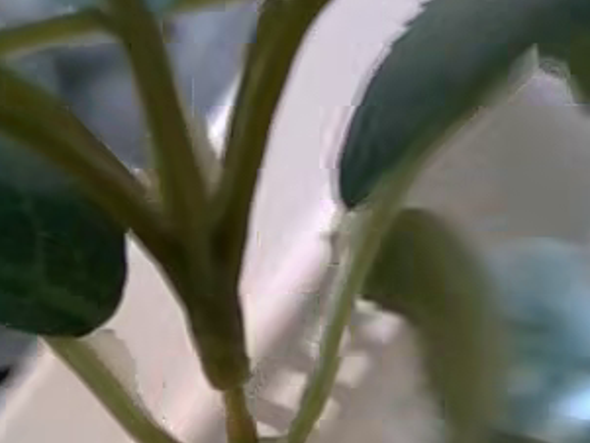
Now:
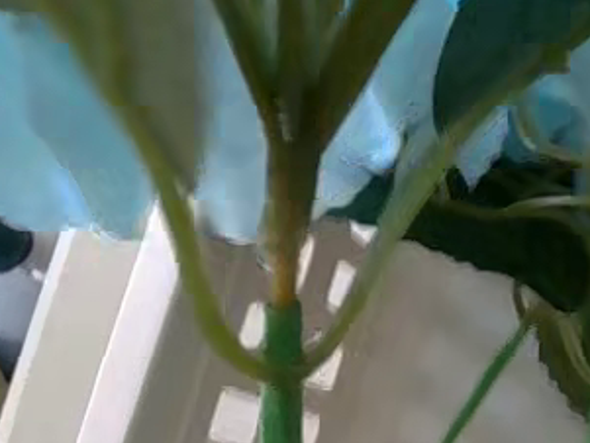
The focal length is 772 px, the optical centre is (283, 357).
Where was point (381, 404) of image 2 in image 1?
out of view
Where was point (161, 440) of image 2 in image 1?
out of view
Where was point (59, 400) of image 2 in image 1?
[72, 389]
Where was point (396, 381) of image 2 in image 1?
out of view
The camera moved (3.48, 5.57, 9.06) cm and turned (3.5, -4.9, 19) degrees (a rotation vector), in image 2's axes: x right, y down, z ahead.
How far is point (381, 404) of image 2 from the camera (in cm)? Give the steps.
Same point in image 1: out of view, so can't triangulate
Estimated depth ≈ 26.7 cm
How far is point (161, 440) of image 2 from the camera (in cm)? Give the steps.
Same point in image 1: out of view, so can't triangulate
Estimated depth ≈ 19.8 cm
